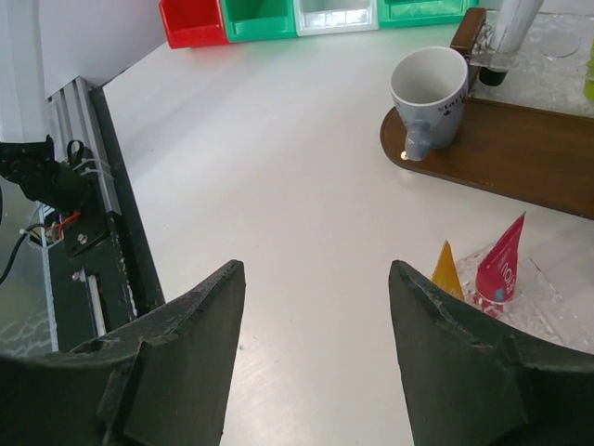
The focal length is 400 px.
The camera is separated from pixel (169, 293) by 50.6 centimetres.
Taking depth into account, pixel (499, 416) and pixel (335, 167) are 43.8 centimetres apart.
Comparing pixel (499, 416) with pixel (351, 296), the nearer to the camera is pixel (499, 416).
Along the camera's viewing axis, pixel (290, 66) is 59.2 centimetres out.
Of pixel (236, 76) and pixel (335, 167), the lower depth value goes to pixel (335, 167).
